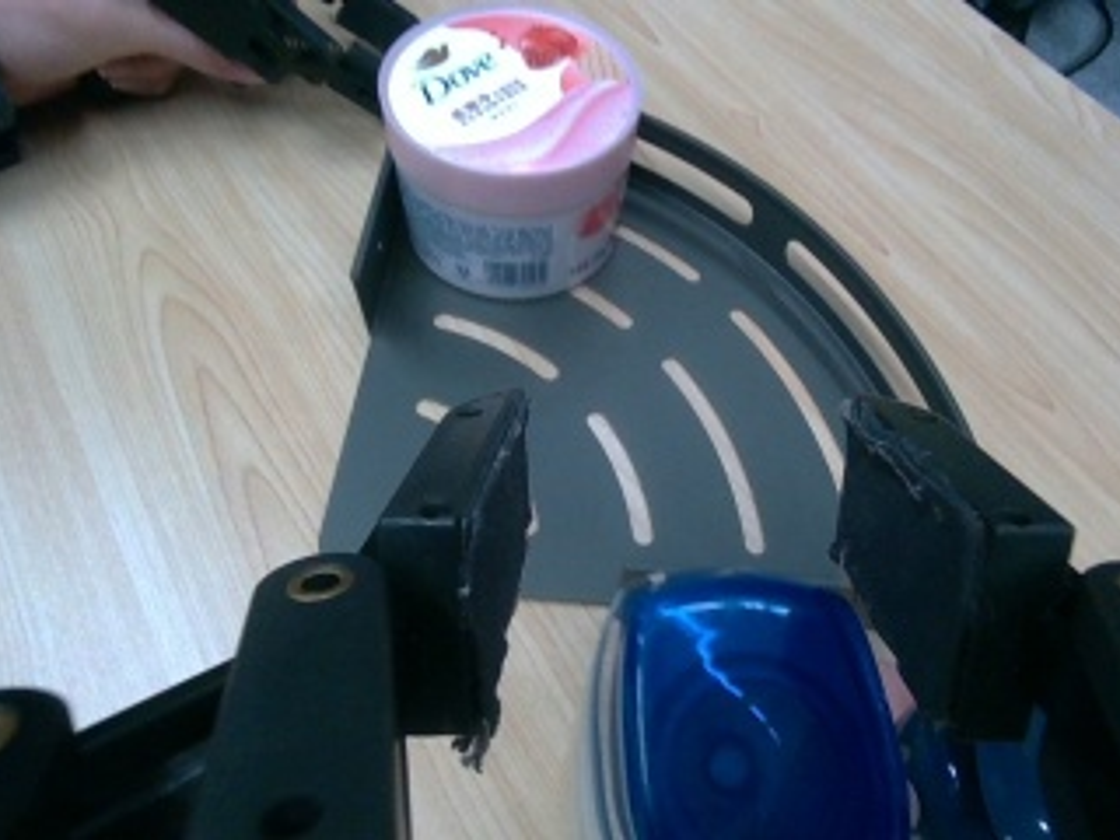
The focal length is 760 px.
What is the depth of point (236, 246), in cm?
31.9
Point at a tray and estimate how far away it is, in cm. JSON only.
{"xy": [691, 362], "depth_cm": 31.1}
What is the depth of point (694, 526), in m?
0.276
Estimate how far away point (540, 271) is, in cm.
30.0
